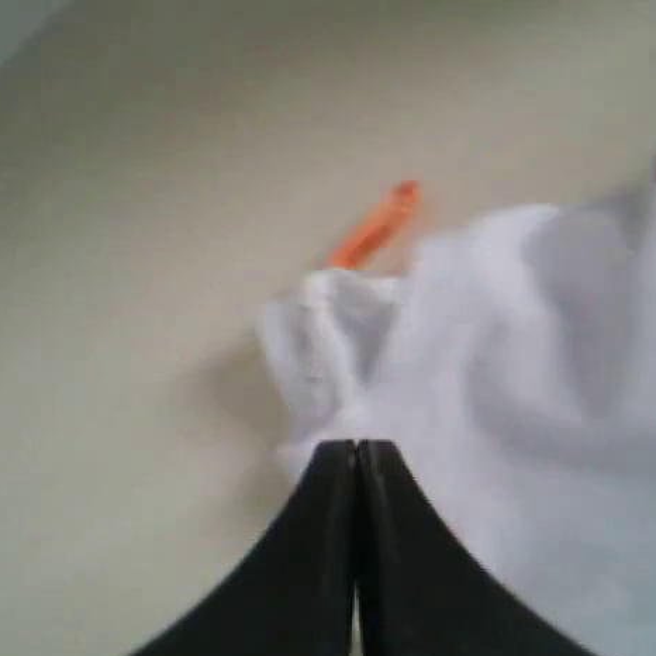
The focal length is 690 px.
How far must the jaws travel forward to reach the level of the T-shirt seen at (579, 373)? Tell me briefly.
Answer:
Around 12.3 cm to go.
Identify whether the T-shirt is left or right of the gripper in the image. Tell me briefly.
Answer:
Hmm, right.
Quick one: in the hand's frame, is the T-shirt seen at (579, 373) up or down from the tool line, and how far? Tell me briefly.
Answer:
You'd move 3.8 cm down.
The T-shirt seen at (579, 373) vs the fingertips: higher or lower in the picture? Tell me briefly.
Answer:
The T-shirt seen at (579, 373) is higher in the picture.
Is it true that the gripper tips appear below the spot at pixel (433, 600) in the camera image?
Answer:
No.
